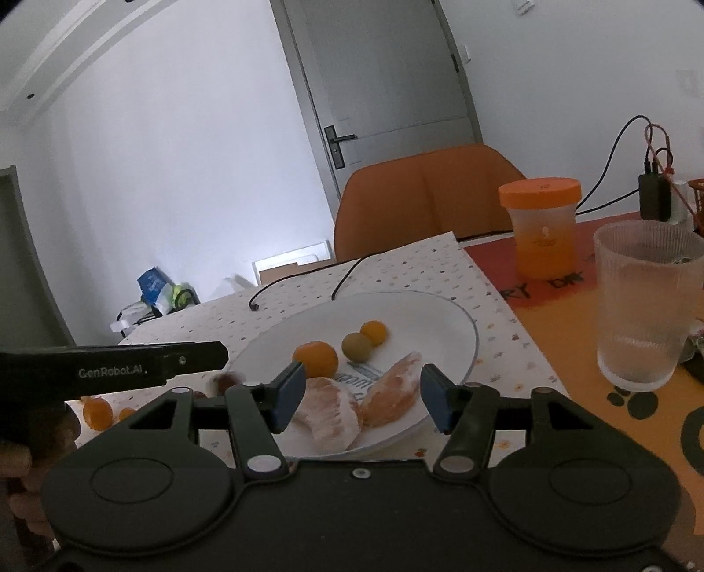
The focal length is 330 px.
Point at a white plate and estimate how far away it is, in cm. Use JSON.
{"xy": [429, 324], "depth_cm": 27.8}
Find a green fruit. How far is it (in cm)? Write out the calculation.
Position in the image: (357, 346)
Endpoints: (342, 340), (370, 354)
Apparent size = √((370 - 342)² + (354 - 340)²) = 31 px
Actual size ≈ 2.6 cm
Depth = focal length · actual size / apparent size = 330 · 2.6 / 31 = 27.7 cm
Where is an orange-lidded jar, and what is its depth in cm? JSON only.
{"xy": [541, 207], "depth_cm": 30.0}
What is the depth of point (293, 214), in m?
1.728
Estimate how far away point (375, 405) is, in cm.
20.6
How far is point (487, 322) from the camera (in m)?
0.286
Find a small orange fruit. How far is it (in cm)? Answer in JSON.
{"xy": [96, 410], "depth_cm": 26.5}
